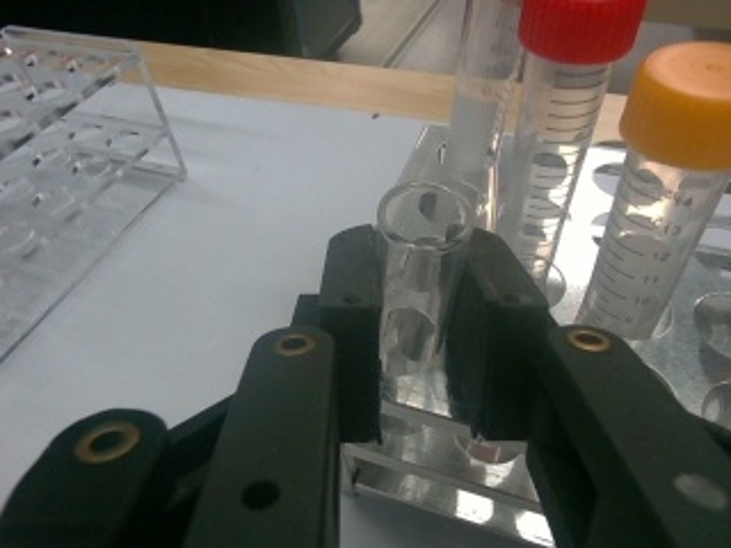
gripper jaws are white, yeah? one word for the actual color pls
Black
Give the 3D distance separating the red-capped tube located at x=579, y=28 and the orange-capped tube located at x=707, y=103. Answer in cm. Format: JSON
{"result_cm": 3}
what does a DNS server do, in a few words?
Translates domain names to IP addresses
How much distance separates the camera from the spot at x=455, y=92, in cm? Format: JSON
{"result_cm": 13}
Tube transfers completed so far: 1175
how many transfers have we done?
We've done 1175 tube transfers so far.
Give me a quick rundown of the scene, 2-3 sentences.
A gripper has its jaws around an open glass test tube at a shiny metal rack. Capped tubes with graduation marks stand in the same rack. A clear plastic rack sits off to the left on a white surface.
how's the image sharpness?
A bit soft and grainy
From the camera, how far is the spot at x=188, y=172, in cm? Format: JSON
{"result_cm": 28}
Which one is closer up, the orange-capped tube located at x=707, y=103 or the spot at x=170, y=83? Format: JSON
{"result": "orange-capped tube located at x=707, y=103"}
